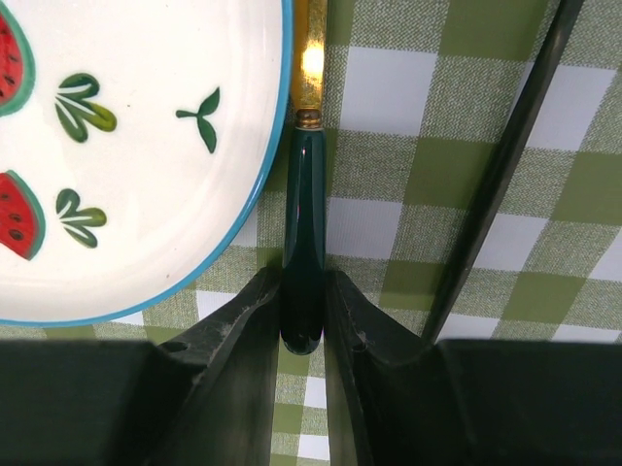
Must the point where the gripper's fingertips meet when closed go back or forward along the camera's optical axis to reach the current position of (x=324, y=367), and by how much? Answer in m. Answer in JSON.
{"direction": "forward", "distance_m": 0.027}

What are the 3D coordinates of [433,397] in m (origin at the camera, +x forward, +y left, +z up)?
(0.039, -0.013, -0.017)

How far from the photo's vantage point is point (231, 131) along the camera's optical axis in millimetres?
109

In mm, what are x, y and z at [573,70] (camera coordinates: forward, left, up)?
(106, -74, 45)

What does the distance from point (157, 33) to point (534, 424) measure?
0.113 metres

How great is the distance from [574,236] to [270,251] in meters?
0.109

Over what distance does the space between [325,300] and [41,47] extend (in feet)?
0.372

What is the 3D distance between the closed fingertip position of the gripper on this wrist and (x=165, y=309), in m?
0.063

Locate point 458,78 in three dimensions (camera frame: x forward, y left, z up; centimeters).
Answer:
(10.9, -4.3, 4.4)

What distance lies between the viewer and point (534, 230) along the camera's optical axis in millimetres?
133

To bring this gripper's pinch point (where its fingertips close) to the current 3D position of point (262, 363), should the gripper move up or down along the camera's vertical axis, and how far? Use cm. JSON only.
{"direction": "down", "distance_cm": 1.8}

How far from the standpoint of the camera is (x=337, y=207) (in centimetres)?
13.3

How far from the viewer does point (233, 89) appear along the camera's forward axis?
104 millimetres

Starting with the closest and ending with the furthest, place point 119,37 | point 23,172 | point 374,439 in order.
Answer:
point 374,439 → point 119,37 → point 23,172

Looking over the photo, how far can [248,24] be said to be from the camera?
3.69 inches

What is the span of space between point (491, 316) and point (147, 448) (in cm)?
14.8

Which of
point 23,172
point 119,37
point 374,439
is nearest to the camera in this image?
point 374,439

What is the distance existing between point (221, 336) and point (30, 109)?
0.309 ft

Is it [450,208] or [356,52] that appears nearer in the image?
[356,52]

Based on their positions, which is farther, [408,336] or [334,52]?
[334,52]

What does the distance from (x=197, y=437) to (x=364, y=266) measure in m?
0.100

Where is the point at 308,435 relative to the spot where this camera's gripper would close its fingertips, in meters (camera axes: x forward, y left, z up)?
(0.057, -0.003, -0.093)

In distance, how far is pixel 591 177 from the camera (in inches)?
4.77

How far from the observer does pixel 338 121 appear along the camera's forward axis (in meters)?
0.117

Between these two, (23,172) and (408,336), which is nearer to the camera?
(408,336)

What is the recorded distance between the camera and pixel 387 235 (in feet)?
0.450

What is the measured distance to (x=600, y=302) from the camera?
0.147 meters
